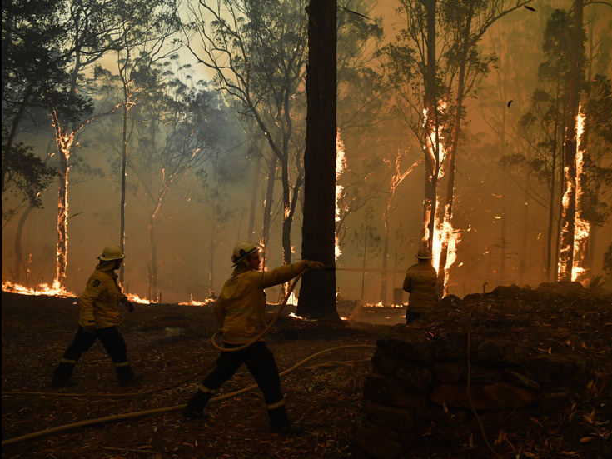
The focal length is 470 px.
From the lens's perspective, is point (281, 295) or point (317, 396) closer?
point (317, 396)

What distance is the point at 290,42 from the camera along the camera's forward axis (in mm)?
27244

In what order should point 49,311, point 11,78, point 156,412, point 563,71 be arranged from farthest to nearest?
1. point 563,71
2. point 11,78
3. point 49,311
4. point 156,412

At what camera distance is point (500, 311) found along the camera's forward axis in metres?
5.54

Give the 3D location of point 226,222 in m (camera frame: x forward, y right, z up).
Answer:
(63.46, -10.46, 1.00)

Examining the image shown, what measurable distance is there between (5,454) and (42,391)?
1.77 metres

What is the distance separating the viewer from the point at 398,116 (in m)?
36.5

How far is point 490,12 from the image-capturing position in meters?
23.0

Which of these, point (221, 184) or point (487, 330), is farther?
point (221, 184)

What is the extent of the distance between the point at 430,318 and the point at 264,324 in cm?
191

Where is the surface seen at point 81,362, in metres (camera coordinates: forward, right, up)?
(7.94, -3.64, -2.17)

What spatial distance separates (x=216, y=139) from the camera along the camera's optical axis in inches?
1629

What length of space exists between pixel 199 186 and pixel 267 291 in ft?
112

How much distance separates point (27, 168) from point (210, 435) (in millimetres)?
14826

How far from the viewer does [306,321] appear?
10.2 m

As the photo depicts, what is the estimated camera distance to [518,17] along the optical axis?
42.5 m

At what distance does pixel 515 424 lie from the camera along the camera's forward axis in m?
3.87

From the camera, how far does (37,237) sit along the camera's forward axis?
57828mm

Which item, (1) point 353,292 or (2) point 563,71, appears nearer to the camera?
(2) point 563,71

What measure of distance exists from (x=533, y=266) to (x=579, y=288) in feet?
130

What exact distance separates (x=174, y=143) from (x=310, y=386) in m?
37.6

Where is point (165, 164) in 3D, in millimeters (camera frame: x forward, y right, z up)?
(40329, -11718, 5443)

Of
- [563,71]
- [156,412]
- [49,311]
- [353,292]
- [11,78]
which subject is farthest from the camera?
[353,292]
